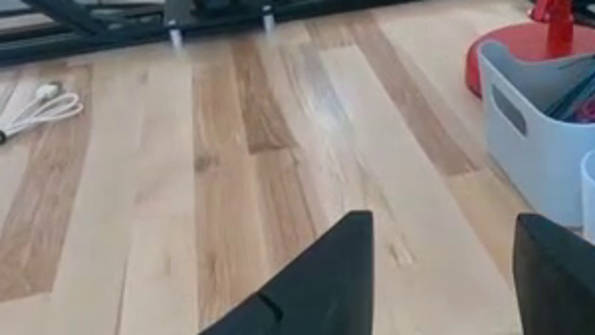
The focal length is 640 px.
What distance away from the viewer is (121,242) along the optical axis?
450mm

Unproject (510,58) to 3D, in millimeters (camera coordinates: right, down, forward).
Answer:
(157, -80, 460)

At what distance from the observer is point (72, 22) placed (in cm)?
74.2

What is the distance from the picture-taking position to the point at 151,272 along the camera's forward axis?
0.419 metres

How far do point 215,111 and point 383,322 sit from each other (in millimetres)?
300

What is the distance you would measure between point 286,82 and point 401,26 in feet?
0.566

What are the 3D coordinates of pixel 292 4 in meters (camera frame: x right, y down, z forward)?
(-0.004, -0.194, 0.770)

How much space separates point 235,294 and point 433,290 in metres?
0.116

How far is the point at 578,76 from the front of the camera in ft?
1.536

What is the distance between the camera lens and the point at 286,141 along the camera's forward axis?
21.00 inches

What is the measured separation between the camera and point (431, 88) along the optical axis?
580 millimetres

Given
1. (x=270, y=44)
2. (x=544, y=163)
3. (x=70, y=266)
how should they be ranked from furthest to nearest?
(x=270, y=44) → (x=70, y=266) → (x=544, y=163)

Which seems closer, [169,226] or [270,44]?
[169,226]

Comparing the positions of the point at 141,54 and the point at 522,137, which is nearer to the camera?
the point at 522,137

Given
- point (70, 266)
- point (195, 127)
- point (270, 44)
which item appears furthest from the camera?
point (270, 44)

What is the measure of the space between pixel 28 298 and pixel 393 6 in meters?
0.525

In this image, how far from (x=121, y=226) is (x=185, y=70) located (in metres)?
0.259

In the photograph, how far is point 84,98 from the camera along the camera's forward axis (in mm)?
654

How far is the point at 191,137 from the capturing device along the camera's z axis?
56.1cm

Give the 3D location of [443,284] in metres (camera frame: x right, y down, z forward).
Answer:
(0.085, 0.067, 0.371)

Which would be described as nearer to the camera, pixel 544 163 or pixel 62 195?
pixel 544 163

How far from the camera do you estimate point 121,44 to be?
75.5 cm

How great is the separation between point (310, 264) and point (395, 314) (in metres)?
0.285
